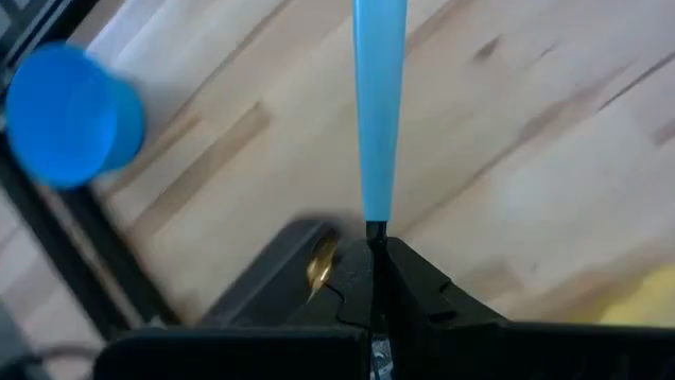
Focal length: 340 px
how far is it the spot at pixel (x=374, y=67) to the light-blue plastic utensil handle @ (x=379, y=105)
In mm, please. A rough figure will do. 10
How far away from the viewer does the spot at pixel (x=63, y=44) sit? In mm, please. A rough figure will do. 347
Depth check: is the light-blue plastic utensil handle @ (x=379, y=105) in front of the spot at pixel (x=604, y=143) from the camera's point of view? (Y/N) Y
